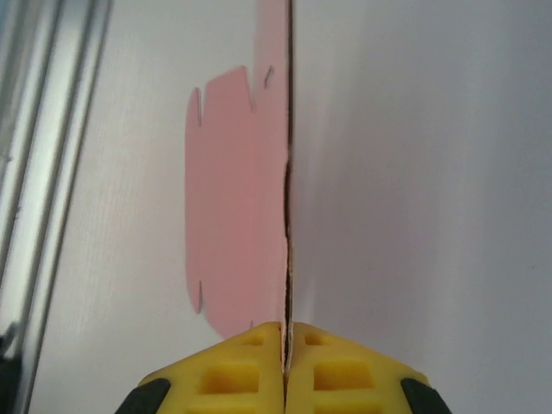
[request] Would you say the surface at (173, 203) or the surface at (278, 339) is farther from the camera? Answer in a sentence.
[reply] It would be the surface at (173, 203).
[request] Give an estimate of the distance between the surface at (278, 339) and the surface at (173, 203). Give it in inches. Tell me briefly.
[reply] About 11.7 inches.
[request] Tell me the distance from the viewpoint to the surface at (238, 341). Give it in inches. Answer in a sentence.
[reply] I'd say 3.1 inches.
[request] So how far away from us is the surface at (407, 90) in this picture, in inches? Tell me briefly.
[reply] 15.7 inches from the camera.
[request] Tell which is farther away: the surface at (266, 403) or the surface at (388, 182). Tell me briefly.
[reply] Looks like the surface at (388, 182).
